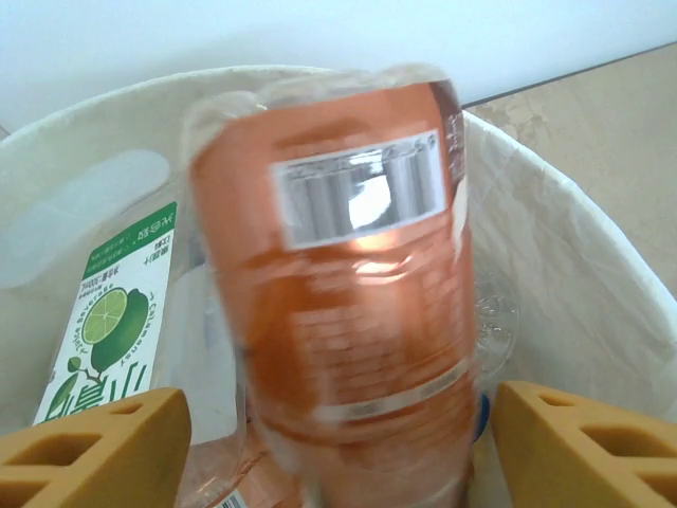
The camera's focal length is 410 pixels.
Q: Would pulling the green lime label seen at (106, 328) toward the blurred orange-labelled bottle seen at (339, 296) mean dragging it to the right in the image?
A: yes
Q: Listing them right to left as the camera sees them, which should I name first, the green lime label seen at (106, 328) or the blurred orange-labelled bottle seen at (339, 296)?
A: the blurred orange-labelled bottle
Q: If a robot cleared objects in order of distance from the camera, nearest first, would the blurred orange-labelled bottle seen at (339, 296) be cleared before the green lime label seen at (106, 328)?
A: yes
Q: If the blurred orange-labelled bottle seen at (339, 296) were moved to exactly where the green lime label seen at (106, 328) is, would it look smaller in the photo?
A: yes
